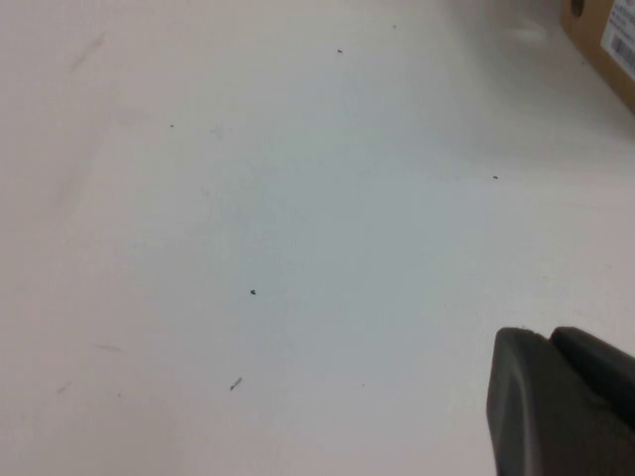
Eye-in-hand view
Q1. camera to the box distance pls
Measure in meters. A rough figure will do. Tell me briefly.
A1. Roughly 0.48 metres from the viewpoint.

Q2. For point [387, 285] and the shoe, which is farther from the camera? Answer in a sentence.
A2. I don't see the shoe anywhere in the frame.

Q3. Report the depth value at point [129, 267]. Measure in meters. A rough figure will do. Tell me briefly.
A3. 0.30 metres from the camera.

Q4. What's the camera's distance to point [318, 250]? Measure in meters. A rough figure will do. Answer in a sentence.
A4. Its depth is about 0.31 metres.

